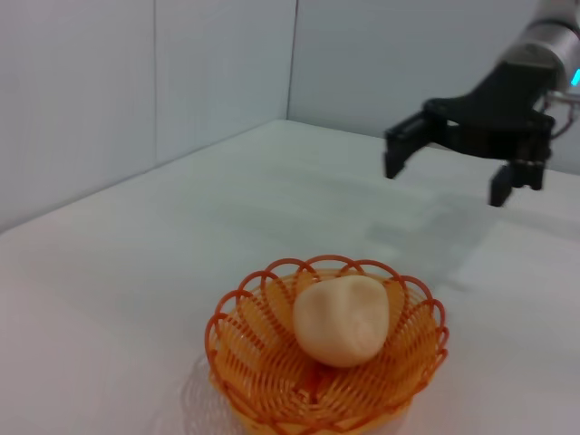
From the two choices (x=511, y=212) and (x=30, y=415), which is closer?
(x=30, y=415)

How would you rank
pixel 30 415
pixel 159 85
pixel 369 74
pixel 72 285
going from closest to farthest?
pixel 30 415 → pixel 72 285 → pixel 159 85 → pixel 369 74

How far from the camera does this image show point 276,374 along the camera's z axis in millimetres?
333

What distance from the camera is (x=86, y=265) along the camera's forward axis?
1.500 feet

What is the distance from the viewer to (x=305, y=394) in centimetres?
32.0

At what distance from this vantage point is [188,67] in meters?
0.681

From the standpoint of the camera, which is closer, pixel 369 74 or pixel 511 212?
pixel 511 212

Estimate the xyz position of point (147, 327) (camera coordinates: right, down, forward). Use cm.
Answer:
(-9.6, 7.6, 39.0)

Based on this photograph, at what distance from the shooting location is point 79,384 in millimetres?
332

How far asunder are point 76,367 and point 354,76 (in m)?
0.710

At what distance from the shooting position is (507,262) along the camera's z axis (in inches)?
21.46

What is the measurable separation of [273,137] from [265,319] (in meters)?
0.554

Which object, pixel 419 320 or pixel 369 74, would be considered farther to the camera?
pixel 369 74

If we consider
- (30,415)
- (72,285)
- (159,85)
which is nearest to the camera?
(30,415)

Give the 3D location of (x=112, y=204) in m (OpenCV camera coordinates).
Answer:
(-0.176, -0.016, 0.571)

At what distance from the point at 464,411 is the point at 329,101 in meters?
0.694

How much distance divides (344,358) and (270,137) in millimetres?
592

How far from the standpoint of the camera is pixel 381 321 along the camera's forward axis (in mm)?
340

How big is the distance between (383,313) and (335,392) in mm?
57

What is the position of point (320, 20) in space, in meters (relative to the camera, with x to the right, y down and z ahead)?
(0.060, -0.330, 0.918)

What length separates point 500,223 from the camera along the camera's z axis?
0.637m

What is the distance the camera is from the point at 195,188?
636mm

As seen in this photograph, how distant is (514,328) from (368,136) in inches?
21.98
